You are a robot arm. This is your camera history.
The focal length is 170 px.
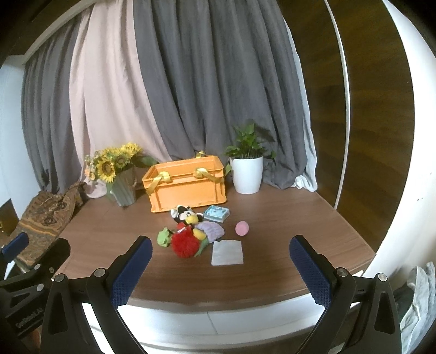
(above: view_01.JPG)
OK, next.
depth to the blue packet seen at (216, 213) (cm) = 53
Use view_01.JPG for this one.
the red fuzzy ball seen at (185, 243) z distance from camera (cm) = 39
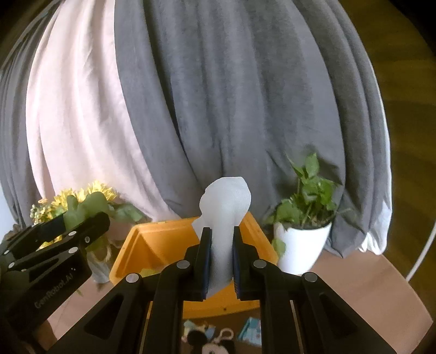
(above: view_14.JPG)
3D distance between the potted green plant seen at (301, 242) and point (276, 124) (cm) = 29
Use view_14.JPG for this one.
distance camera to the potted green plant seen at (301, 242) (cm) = 29
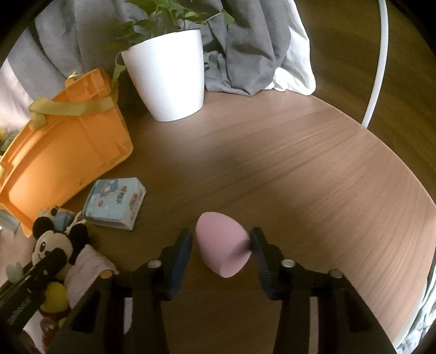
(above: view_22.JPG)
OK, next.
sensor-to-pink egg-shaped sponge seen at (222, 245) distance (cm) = 10
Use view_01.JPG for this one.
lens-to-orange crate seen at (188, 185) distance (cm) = 58
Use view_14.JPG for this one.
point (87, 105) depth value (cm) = 29
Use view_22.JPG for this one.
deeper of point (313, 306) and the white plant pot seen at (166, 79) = white plant pot seen at (166, 79)
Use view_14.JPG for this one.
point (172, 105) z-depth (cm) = 35
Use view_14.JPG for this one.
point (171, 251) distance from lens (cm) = 40
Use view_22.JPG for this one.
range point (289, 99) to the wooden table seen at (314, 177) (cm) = 22
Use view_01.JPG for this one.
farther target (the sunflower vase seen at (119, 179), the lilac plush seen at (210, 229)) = sunflower vase
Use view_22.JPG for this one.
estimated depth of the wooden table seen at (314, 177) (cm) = 17
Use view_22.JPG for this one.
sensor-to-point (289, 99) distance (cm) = 29
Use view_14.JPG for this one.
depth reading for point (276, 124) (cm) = 39
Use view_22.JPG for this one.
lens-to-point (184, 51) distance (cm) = 18
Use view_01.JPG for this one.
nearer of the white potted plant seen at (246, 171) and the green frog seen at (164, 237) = green frog
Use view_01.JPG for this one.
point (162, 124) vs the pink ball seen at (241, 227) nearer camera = pink ball seen at (241, 227)
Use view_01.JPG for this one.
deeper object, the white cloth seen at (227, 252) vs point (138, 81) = point (138, 81)
